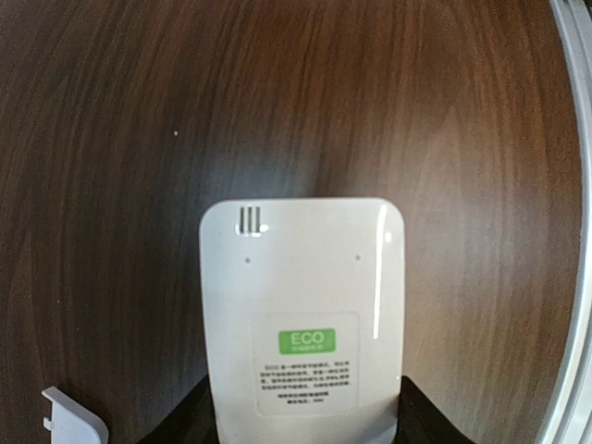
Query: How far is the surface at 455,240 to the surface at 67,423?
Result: Straight-line distance, the surface at 455,240 to the surface at 67,423: 19.6 cm.
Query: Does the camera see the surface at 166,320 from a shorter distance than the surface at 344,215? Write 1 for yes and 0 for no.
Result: 0
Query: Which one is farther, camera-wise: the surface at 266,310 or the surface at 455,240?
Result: Of the two, the surface at 266,310 and the surface at 455,240, the farther is the surface at 455,240.
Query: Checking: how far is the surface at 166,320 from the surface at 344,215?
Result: The real-world distance between the surface at 166,320 and the surface at 344,215 is approximately 8.2 cm.
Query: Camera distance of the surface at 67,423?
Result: The distance from the camera to the surface at 67,423 comes out to 10.0 cm.
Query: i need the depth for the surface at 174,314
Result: In camera coordinates, the surface at 174,314 has a depth of 11.2 cm.
